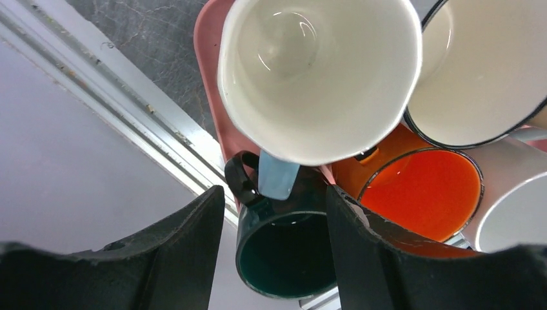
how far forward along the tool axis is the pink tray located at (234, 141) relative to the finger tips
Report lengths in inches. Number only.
3.2

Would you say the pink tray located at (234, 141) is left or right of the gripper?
left

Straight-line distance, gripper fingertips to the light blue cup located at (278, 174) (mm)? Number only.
11

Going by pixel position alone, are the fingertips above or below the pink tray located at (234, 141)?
below

